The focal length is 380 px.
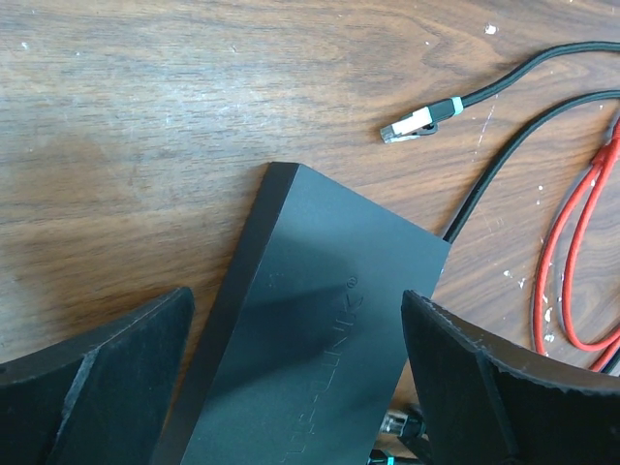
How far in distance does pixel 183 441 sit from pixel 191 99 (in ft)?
0.416

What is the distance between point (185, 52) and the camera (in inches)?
5.31

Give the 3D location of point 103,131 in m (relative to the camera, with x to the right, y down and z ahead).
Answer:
(-0.072, -0.035, 0.126)

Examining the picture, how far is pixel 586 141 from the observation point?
298 mm

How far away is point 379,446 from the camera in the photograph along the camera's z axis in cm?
22.7

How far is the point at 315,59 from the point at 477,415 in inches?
5.70

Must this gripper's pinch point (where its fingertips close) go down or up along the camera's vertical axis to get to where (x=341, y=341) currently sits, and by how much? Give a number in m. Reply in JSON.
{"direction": "down", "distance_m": 0.022}

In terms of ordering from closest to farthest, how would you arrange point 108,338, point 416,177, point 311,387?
1. point 108,338
2. point 311,387
3. point 416,177

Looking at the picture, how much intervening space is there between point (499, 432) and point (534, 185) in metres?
0.243

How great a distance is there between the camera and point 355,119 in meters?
0.178

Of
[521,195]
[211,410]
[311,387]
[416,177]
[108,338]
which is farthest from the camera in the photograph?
[521,195]

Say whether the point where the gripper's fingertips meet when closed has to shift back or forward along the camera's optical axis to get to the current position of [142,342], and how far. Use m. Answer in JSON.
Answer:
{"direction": "back", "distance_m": 0.043}

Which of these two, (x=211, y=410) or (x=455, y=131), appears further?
(x=455, y=131)

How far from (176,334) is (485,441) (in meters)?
0.101

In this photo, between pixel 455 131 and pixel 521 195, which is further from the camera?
pixel 521 195

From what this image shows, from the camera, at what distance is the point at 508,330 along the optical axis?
0.945ft

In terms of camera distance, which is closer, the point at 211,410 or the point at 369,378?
the point at 211,410

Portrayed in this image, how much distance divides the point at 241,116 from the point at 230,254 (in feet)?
0.184

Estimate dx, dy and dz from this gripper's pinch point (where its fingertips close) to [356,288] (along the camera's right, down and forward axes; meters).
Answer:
(0.025, -0.002, 0.016)

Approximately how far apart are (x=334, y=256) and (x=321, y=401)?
65 mm

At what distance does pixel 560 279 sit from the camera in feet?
1.038

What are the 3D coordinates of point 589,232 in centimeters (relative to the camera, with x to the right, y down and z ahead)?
(24.2, -0.2, 33.0)

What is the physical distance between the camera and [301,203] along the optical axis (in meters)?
0.143

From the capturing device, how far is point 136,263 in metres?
0.139

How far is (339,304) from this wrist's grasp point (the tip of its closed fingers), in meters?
0.023

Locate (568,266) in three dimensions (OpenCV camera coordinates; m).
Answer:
(0.205, 0.025, 0.304)

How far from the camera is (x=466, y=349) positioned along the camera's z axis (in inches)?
3.44
